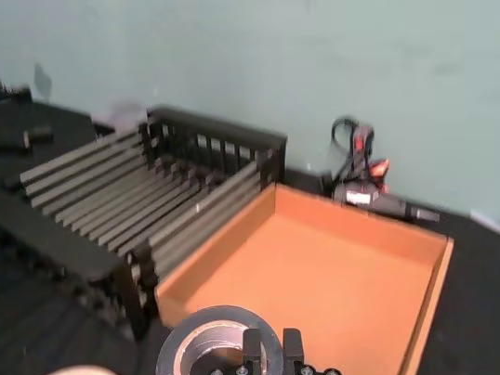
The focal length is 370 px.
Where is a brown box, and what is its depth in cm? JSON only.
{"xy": [352, 278], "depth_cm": 36.5}
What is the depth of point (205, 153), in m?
0.50
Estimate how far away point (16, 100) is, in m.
0.42
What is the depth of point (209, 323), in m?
0.19
